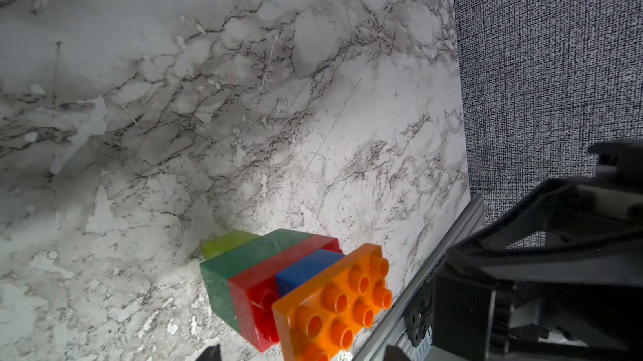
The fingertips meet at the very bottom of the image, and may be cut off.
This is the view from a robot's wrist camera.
### How far left/right, up/down and in/out from the fingertips is the orange brick located at (334, 316)?
Right: 1.5 cm, then up: 0.1 cm, then forward: 1.7 cm

